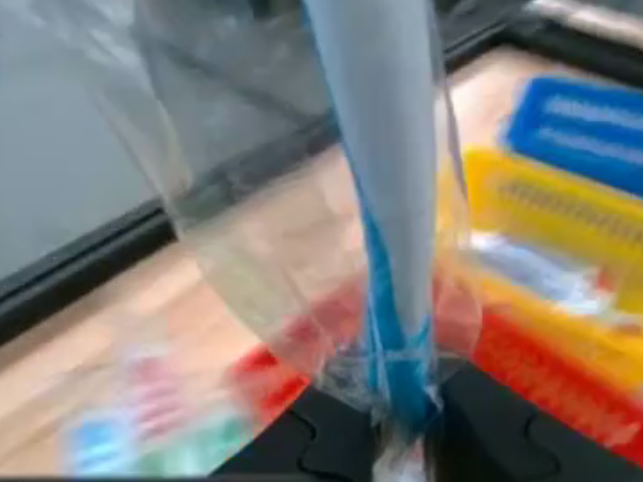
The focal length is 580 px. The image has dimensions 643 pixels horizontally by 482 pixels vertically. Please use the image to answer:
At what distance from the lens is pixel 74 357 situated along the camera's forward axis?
31.3 cm

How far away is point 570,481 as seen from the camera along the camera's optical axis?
0.181 ft

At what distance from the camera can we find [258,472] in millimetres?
60

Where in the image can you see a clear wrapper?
(372, 140)

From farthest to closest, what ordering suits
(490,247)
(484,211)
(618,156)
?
1. (618,156)
2. (484,211)
3. (490,247)

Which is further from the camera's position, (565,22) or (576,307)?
(565,22)

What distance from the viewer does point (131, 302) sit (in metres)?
0.344

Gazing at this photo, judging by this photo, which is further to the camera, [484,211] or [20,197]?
[20,197]

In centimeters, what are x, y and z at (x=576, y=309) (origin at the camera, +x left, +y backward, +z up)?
(-13.8, -30.7, -3.7)

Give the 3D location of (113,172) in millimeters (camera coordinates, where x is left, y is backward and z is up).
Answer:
(672, -1913, 221)

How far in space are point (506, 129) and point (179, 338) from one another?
0.828ft

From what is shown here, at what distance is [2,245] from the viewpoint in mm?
1633

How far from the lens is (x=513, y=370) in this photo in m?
0.262

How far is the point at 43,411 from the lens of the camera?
0.945ft

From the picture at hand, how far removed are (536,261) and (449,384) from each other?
0.277 metres

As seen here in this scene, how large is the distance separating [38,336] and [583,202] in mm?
326

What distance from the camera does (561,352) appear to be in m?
0.244

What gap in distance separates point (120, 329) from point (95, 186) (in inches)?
64.95
